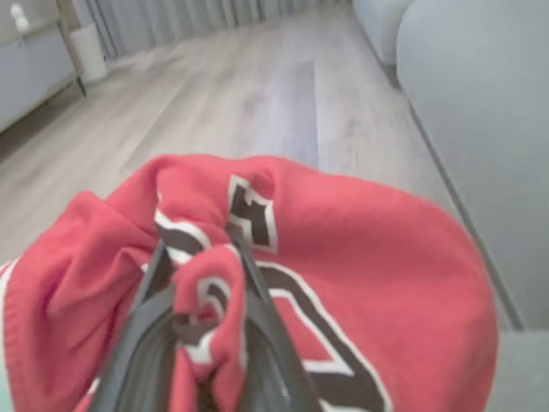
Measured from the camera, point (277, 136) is 1452 mm away.
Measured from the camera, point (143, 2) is 3186 mm away.
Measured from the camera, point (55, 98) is 2655 mm away.
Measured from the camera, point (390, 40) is 1456 mm away.
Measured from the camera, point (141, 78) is 2566 mm away.
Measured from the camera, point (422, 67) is 1028 mm away.
